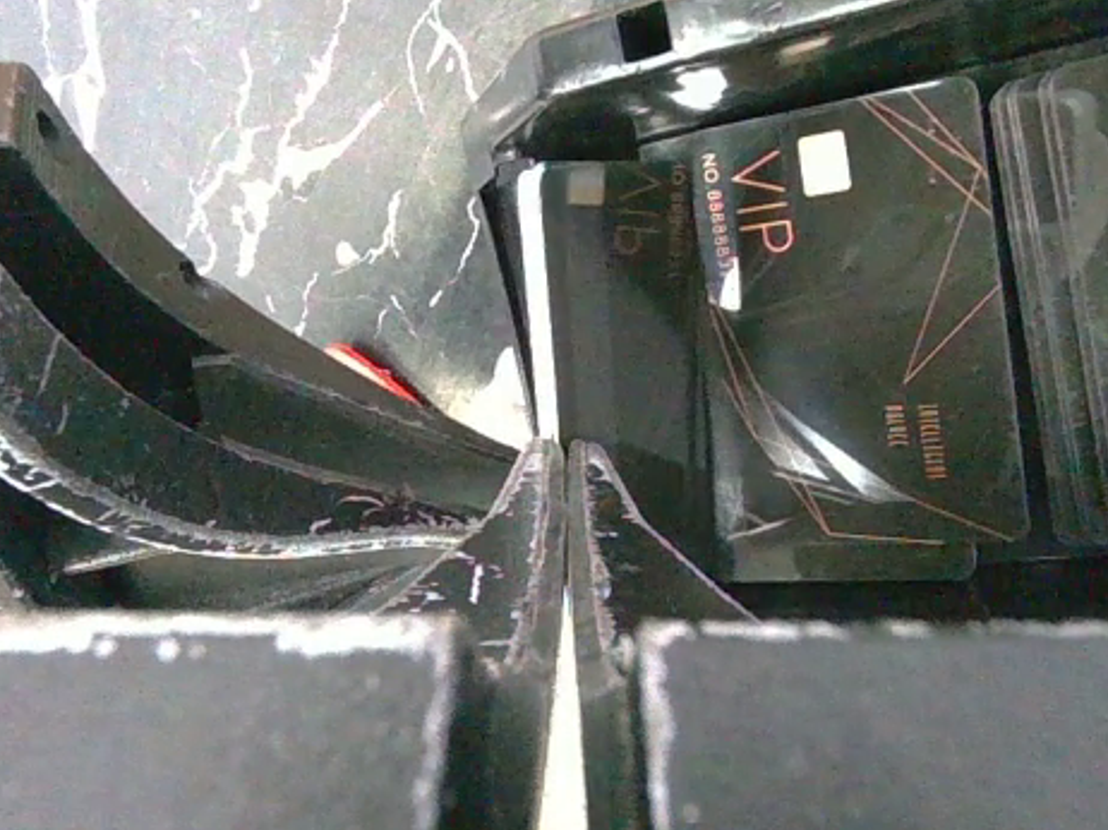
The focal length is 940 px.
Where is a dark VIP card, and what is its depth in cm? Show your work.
Position in the image: (854, 332)
Endpoints: (830, 106), (878, 576)
Apparent size = √((878 − 830)² + (576 − 106)²) = 472 px
Actual size ≈ 9.2 cm
Depth = focal length × actual size / apparent size = 940 × 9.2 / 472 = 18.3 cm
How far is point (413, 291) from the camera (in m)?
0.236
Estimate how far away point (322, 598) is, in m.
0.152
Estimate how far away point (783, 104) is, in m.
0.170
